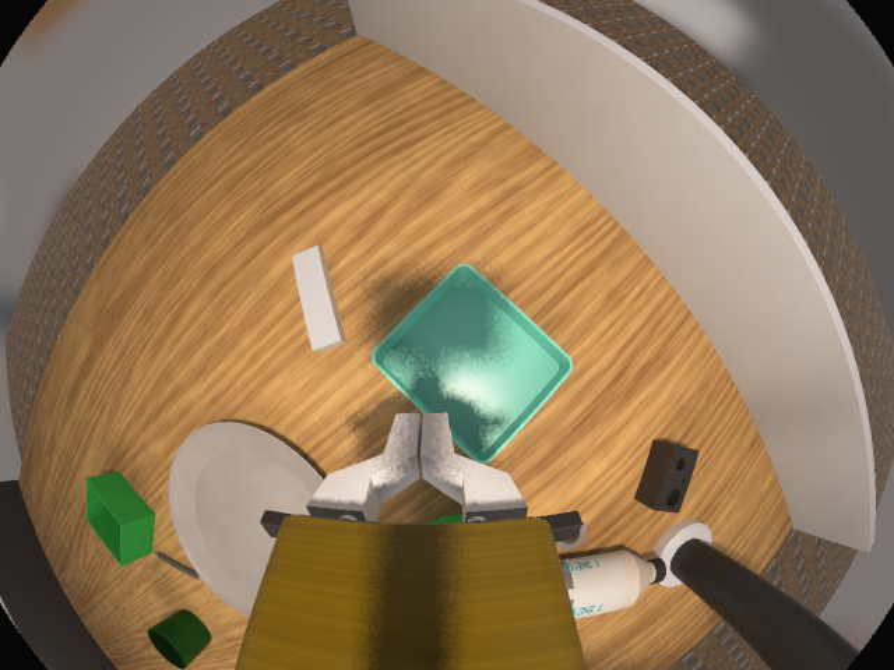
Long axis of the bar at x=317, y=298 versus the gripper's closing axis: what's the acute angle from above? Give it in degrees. 72°.
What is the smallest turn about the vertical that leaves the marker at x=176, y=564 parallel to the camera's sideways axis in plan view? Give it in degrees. 2°.
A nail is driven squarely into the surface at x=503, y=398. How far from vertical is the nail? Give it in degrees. 0°.
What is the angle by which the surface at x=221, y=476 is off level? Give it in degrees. 0°.
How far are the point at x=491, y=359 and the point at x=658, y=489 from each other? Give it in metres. 0.22m.
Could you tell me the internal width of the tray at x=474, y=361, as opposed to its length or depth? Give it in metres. 0.12m.
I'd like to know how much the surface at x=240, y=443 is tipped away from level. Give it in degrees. 27°.
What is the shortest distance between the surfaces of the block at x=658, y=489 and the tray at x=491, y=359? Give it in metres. 0.14m.
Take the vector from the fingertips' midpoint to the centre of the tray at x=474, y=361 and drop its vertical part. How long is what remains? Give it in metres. 0.05m.
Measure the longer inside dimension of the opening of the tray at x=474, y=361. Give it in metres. 0.13m.
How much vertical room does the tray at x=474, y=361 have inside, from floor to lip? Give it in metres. 0.03m.
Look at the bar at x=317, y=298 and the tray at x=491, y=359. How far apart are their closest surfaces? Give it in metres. 0.04m.
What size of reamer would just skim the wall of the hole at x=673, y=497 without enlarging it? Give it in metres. 0.02m.
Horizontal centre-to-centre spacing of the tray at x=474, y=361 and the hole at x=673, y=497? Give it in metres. 0.25m.
